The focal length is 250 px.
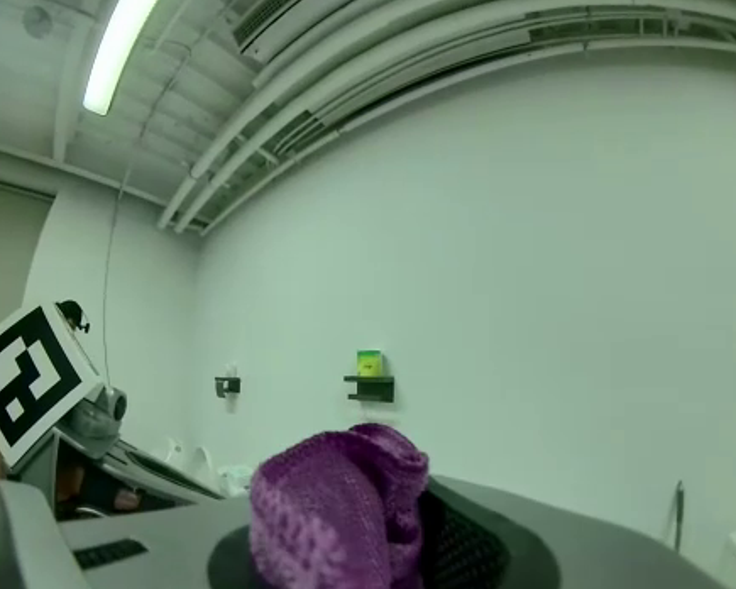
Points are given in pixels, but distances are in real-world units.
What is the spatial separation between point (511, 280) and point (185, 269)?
287.0cm

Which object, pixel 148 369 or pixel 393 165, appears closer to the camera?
pixel 393 165

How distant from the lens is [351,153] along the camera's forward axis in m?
1.46

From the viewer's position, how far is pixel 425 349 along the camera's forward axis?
34.88 inches

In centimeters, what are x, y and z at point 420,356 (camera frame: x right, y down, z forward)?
(19.0, 22.1, 89.0)

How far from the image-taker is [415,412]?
835mm

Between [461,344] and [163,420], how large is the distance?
2.59 metres

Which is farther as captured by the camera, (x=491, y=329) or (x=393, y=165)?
(x=393, y=165)

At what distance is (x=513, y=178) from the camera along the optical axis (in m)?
0.88

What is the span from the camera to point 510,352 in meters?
0.72

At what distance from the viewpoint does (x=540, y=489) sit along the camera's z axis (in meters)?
0.53

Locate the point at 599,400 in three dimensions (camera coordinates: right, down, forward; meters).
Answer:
(0.671, 0.274, 0.527)

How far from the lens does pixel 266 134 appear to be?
149.1 centimetres

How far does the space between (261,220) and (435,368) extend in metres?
1.65

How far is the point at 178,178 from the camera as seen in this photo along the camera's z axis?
209.3 centimetres

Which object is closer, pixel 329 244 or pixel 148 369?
pixel 329 244

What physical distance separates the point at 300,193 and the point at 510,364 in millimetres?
1550
